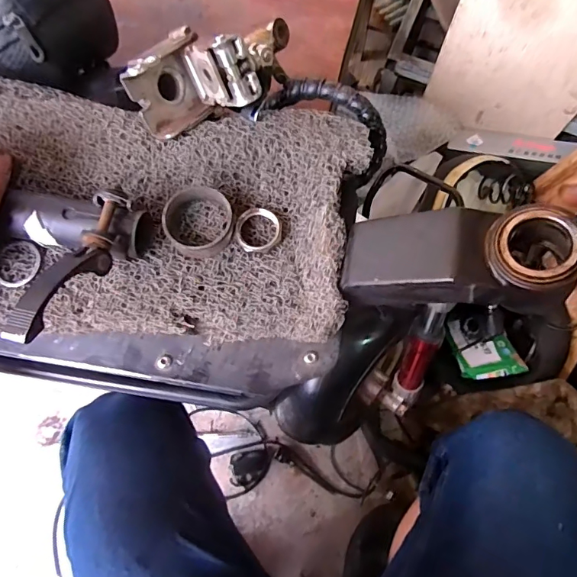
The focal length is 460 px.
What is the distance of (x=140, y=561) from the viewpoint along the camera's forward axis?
1.434ft

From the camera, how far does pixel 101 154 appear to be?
0.36 metres

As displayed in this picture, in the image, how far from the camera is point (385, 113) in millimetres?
755

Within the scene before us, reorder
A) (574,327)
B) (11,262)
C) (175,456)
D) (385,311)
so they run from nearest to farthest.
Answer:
(11,262) → (175,456) → (385,311) → (574,327)

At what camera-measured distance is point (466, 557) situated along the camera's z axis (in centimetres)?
45.7

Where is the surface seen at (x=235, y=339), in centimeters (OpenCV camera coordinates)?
(-3.9, 3.7, 33.6)

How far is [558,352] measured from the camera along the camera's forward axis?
0.75 m

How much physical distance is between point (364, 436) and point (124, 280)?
60.7cm

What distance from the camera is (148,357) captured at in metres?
0.34

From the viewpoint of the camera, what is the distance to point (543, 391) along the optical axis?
73.0 cm

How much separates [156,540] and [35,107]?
0.41 metres

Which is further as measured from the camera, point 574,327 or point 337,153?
point 574,327

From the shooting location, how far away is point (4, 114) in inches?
14.85

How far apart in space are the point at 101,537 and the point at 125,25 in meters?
0.61

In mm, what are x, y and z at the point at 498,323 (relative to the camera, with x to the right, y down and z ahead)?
(329, 55, 718)

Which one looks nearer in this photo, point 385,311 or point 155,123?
point 155,123

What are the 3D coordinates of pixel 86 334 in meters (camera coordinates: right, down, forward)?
(-0.151, 0.034, 0.345)

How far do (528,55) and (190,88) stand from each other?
1.733 ft

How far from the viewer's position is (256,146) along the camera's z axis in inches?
14.37

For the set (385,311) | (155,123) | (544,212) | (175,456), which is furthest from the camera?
(385,311)

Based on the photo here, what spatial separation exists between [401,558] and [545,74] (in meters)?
0.68

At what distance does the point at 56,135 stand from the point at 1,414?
68.4 cm

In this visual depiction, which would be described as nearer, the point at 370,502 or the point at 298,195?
the point at 298,195
